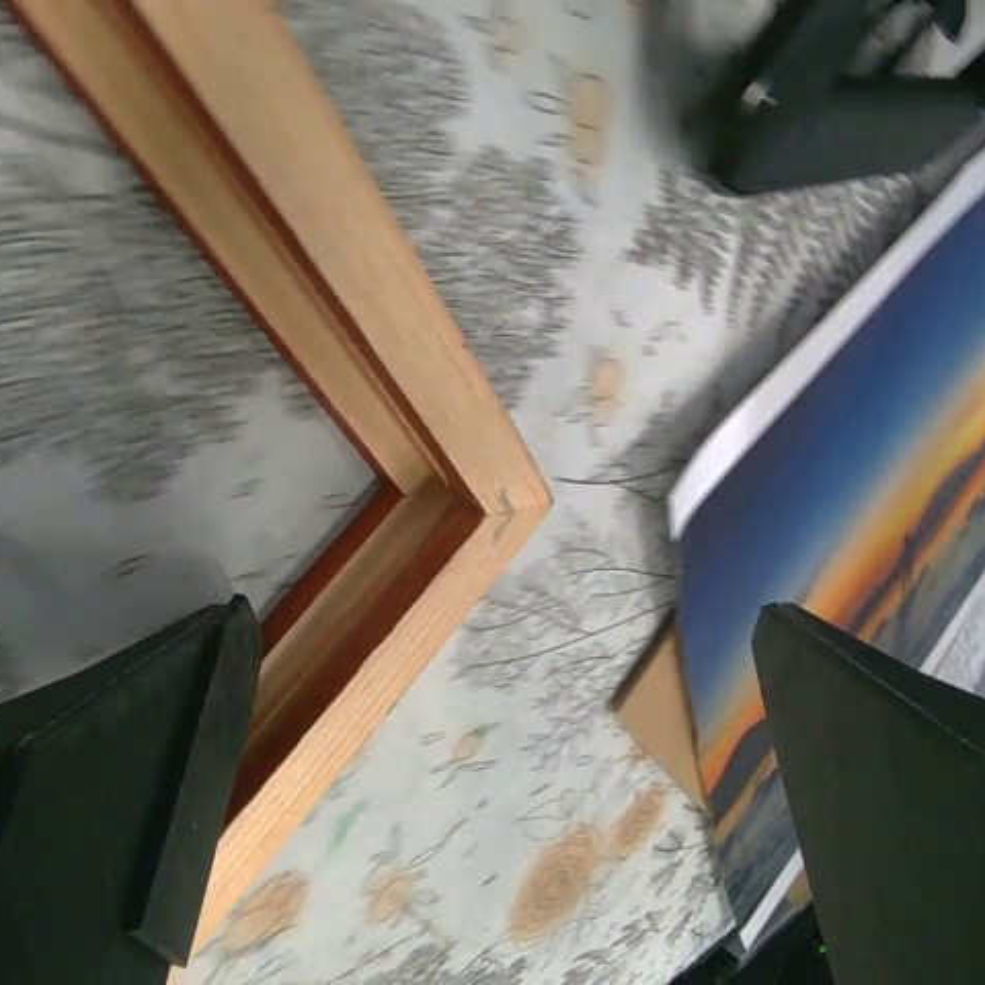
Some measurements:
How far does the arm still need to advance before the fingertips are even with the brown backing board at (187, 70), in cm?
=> 2.9 cm
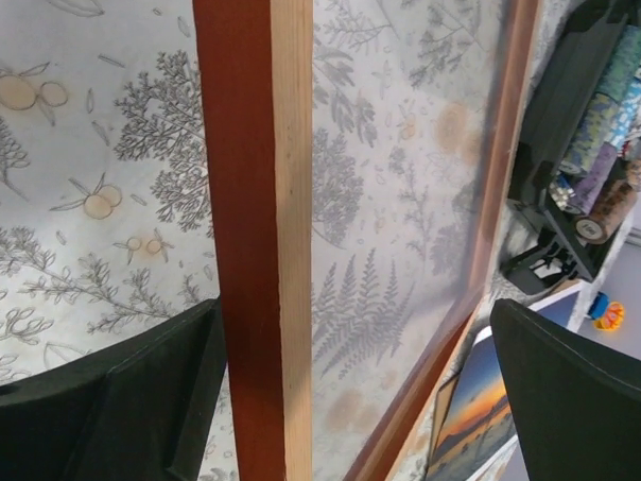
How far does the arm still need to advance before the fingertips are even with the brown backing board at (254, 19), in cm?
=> 0.5 cm
